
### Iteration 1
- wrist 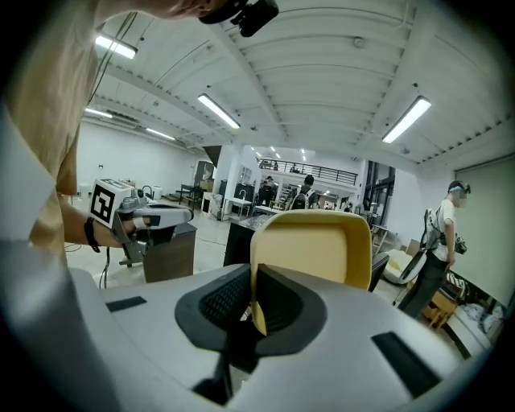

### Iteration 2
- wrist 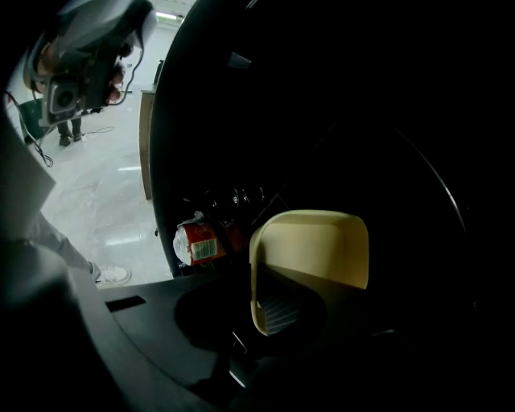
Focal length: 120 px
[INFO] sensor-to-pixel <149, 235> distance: 0.69 meters.
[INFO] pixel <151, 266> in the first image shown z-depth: 0.65 meters.
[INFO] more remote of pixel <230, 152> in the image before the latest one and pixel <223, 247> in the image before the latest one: Pixel <230, 152> in the image before the latest one.
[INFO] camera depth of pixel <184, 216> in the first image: 0.22 meters.
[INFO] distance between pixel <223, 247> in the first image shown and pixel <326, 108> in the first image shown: 3.15 meters.
